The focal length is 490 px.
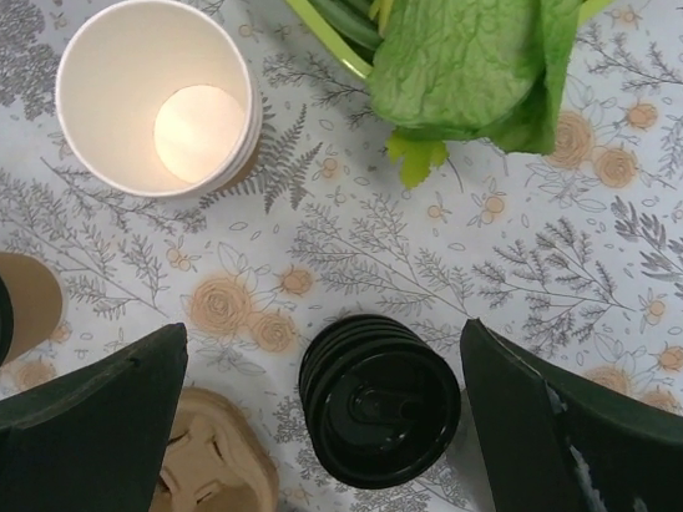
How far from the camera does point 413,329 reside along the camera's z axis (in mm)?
345

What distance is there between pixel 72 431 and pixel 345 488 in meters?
0.304

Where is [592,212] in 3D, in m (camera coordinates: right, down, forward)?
(0.175, -0.030, 0.346)

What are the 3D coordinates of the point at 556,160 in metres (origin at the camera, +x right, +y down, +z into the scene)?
(0.149, -0.066, 0.344)

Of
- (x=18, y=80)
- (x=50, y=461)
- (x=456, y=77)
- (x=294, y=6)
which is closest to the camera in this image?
(x=50, y=461)

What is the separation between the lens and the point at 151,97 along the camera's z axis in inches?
11.27

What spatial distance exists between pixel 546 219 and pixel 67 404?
1.075ft

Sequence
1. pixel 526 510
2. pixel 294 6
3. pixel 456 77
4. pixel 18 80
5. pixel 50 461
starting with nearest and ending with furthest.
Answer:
pixel 50 461 < pixel 526 510 < pixel 456 77 < pixel 294 6 < pixel 18 80

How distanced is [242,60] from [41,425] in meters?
0.183

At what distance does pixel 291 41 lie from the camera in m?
0.333

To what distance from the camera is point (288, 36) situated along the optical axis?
33.3 cm

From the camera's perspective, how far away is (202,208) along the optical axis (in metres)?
0.336

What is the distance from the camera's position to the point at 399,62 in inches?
8.84

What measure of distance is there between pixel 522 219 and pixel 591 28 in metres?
0.138

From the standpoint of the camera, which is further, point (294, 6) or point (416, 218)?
point (416, 218)

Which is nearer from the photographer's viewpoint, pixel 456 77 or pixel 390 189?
pixel 456 77

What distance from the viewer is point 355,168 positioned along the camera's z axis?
1.110 feet

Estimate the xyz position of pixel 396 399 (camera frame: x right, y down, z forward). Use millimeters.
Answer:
(33, 85, 287)

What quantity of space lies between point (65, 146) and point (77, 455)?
30.7cm

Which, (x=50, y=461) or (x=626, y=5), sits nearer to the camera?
(x=50, y=461)

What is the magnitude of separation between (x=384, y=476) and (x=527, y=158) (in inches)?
9.03

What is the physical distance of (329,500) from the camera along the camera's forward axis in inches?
13.69

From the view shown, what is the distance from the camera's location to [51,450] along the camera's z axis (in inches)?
2.95
